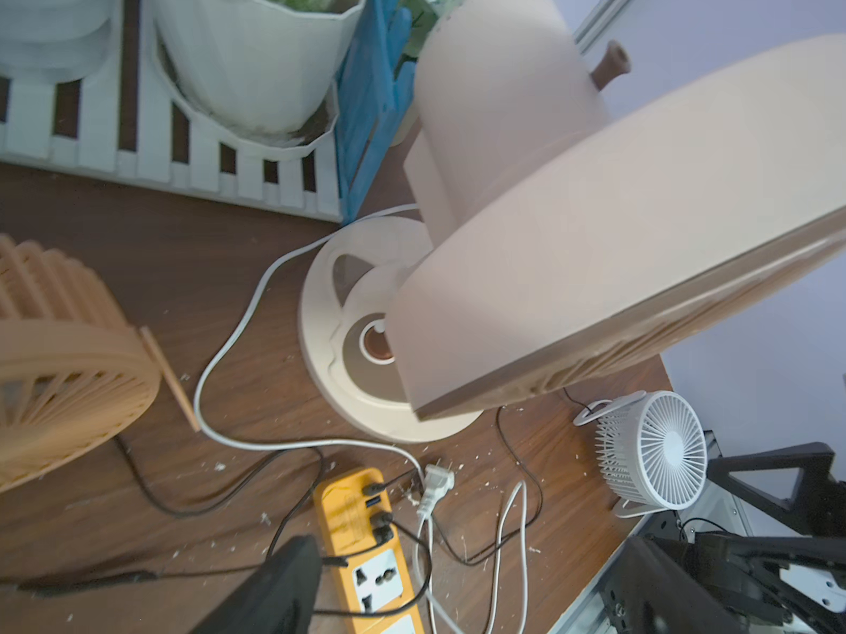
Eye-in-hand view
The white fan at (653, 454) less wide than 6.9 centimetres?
nope
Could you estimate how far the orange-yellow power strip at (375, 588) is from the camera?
approximately 27.5 centimetres
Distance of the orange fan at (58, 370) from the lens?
approximately 13.8 centimetres
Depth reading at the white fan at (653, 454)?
approximately 38.6 centimetres
